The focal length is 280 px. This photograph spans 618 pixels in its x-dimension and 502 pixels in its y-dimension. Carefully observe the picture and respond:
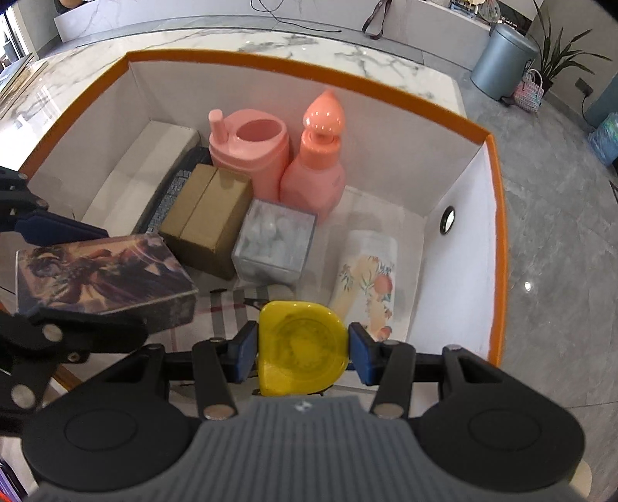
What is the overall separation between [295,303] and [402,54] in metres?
1.532

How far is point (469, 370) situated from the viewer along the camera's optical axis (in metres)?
0.076

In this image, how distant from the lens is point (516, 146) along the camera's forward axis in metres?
0.948

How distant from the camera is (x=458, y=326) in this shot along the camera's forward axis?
142mm

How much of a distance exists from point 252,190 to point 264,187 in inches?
0.42

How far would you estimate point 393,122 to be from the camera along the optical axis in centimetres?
17.5

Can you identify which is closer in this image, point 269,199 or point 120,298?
point 120,298

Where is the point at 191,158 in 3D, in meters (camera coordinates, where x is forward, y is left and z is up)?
(0.222, 0.095, 0.086)

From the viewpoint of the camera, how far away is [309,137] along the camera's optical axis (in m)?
0.171

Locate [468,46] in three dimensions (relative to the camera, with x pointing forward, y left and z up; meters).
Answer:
(1.037, -0.882, 1.140)

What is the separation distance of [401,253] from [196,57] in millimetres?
230

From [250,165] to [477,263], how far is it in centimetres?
15.2

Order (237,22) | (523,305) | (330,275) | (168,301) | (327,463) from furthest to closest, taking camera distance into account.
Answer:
(237,22) → (523,305) → (330,275) → (168,301) → (327,463)

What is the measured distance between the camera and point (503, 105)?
107.3 centimetres

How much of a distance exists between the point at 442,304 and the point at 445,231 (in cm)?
6.0

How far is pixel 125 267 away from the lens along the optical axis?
0.116 meters

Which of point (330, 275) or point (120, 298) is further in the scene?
point (330, 275)

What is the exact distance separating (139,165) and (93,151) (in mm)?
47

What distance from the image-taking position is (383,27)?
1118 millimetres

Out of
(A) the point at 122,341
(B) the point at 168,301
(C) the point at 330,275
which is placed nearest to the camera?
(A) the point at 122,341

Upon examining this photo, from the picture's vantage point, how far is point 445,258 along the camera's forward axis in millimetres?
189

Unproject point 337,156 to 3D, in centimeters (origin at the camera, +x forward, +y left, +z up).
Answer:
(18.2, -2.2, 6.8)
